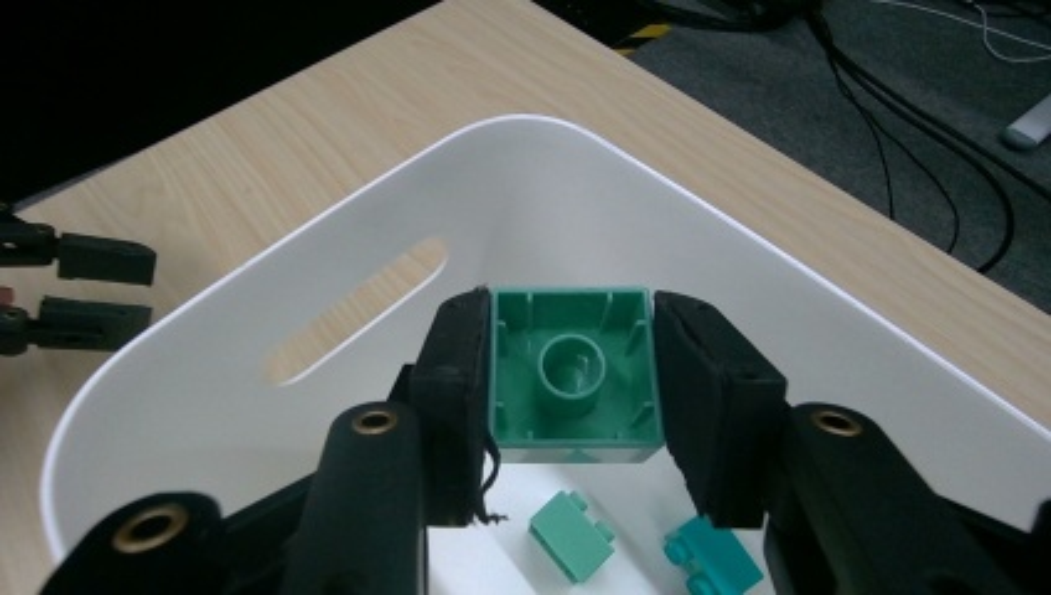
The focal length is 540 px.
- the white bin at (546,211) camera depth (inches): 8.5
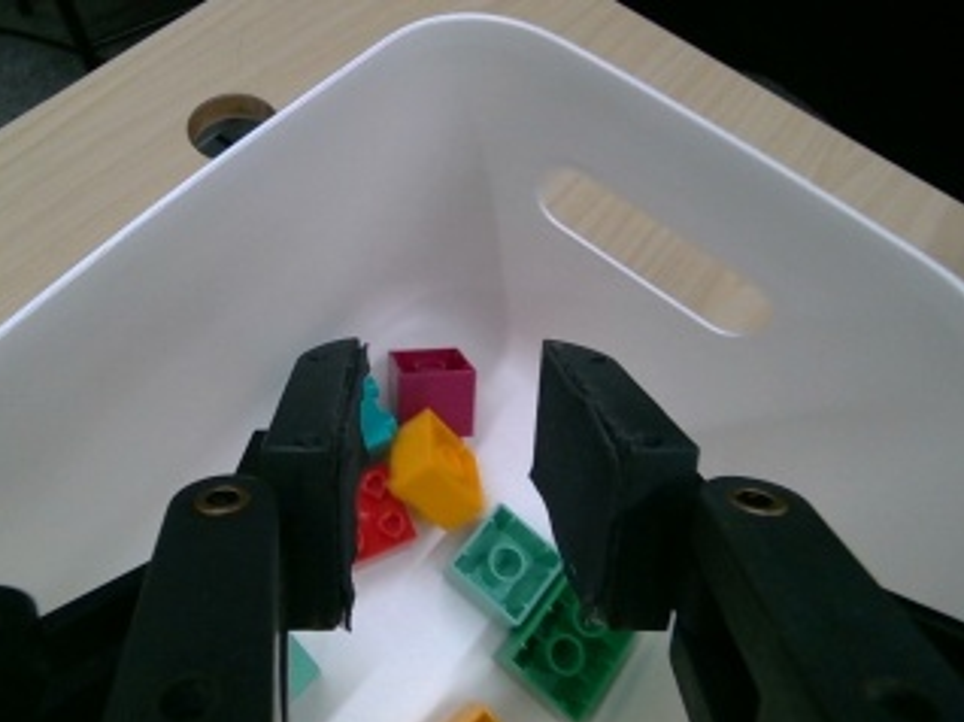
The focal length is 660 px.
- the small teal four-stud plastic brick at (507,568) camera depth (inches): 9.5
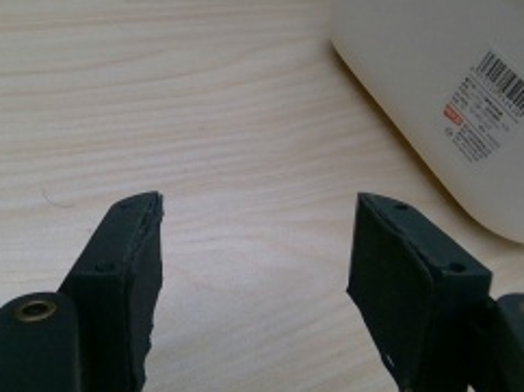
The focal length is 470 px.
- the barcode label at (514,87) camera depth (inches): 6.1
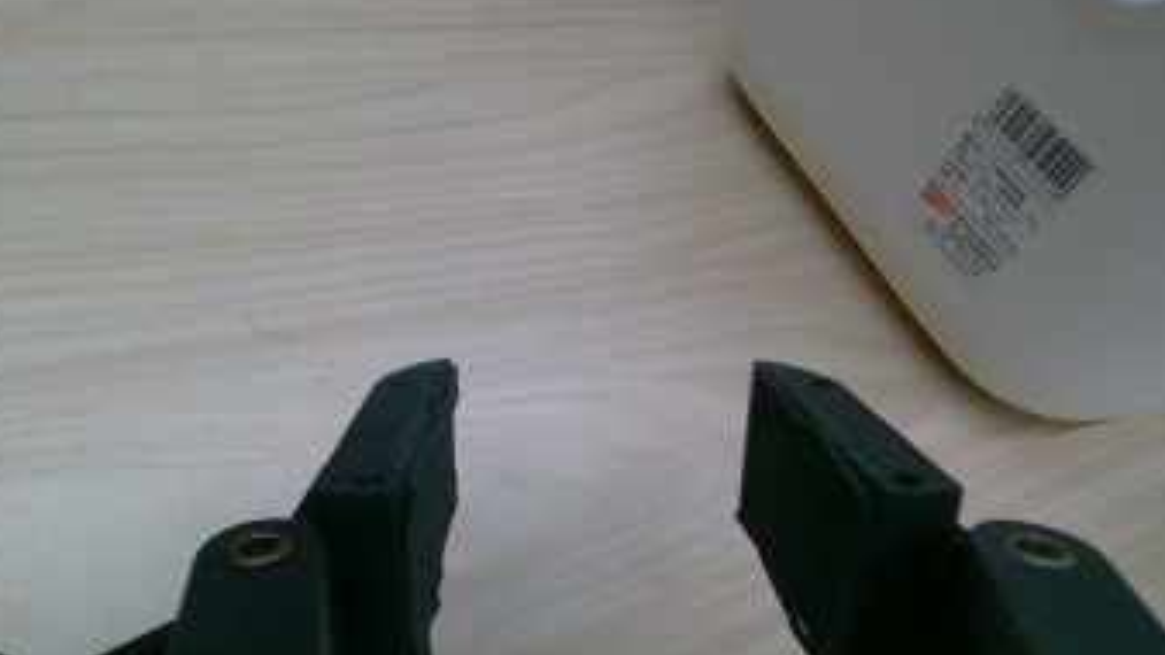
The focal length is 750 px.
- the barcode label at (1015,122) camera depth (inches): 5.9
